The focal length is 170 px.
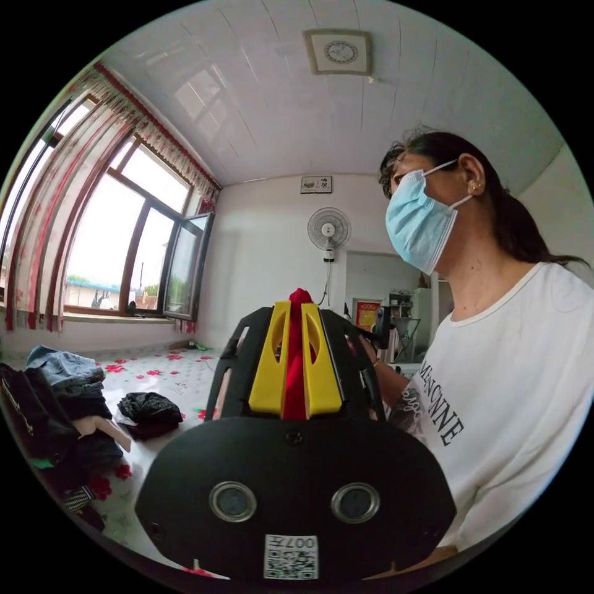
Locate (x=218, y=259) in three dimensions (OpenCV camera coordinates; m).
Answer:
(-1.455, -0.763, 2.854)

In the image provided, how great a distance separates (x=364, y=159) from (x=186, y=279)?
145.43 inches

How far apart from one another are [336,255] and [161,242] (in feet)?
9.94

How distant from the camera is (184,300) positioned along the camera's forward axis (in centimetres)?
265.4

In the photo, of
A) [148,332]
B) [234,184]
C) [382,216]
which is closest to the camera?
[148,332]

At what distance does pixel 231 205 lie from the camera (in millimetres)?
2934

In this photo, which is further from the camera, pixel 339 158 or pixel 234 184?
pixel 234 184

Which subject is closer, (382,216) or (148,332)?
(148,332)

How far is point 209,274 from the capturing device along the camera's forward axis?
285.5 cm

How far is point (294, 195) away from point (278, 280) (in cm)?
155.5

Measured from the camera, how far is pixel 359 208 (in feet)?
8.34

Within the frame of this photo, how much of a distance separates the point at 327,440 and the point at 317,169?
3514mm

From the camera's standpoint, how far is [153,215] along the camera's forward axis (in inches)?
83.04

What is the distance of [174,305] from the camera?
2605mm

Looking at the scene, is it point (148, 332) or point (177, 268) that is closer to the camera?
point (148, 332)

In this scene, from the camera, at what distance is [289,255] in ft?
8.81

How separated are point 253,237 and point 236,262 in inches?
20.21

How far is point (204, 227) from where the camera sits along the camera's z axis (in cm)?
268.8

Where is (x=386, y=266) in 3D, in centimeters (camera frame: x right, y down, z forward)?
(137.0, -57.2, 253.5)

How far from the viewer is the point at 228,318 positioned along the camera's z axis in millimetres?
2780

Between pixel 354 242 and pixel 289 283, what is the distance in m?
1.21

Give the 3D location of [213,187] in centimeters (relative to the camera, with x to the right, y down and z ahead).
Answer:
(-177.2, -233.8, 285.2)

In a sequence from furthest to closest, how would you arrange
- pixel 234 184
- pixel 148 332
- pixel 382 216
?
pixel 234 184
pixel 382 216
pixel 148 332
